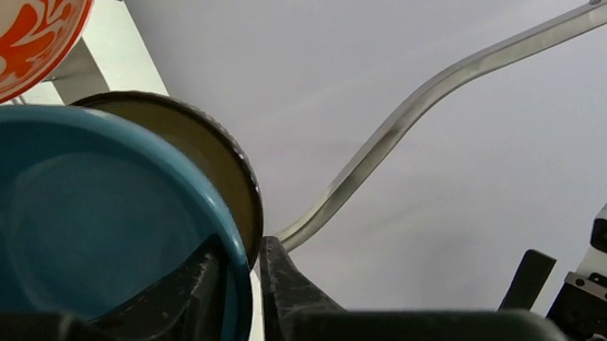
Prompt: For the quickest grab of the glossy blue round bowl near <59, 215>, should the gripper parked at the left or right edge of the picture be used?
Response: left

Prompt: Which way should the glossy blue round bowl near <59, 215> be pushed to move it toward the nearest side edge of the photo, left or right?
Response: left

